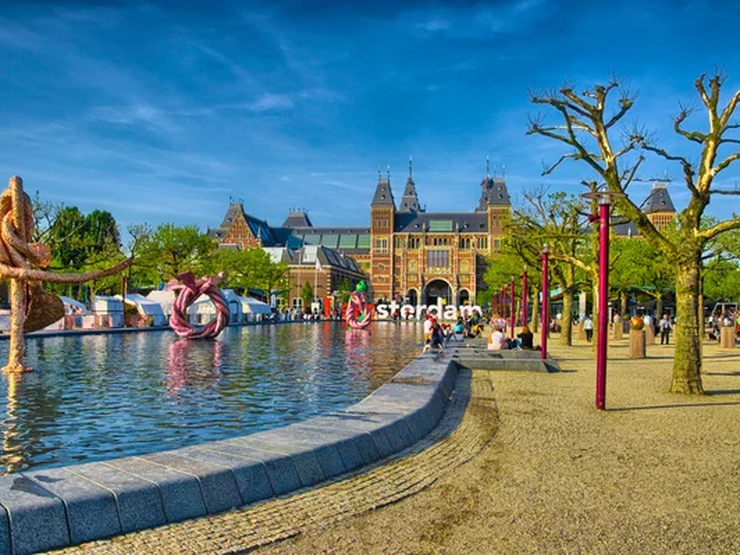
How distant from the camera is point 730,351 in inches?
1036

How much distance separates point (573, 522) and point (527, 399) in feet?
22.1

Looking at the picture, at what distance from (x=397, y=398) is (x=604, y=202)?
4634 mm

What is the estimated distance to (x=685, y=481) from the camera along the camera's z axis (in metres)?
6.23

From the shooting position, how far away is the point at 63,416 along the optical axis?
31.7ft

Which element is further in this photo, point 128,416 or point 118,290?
point 118,290

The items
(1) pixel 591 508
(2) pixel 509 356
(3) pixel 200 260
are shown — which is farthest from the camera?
(3) pixel 200 260

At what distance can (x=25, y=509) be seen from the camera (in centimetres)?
410

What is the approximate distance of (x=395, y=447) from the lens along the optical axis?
23.9 feet

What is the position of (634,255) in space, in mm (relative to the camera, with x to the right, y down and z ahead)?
(17297, -1450, 48221)

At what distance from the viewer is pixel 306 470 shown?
229 inches

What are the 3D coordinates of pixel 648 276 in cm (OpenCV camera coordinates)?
(1831, -9, 4850)

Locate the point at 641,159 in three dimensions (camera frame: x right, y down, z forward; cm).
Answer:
(712, -310, 1934)

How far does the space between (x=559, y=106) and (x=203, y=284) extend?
1962 centimetres

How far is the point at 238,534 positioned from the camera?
464cm

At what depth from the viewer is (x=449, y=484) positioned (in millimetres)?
6114

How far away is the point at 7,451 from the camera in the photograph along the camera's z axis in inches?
294

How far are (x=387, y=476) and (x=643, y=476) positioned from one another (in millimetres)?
2237

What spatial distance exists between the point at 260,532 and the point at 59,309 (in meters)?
13.1

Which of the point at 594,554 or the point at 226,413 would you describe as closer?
the point at 594,554

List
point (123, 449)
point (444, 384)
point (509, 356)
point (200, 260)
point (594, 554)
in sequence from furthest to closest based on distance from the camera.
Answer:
point (200, 260), point (509, 356), point (444, 384), point (123, 449), point (594, 554)

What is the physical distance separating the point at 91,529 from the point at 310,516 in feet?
4.71

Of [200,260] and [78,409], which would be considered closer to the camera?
[78,409]
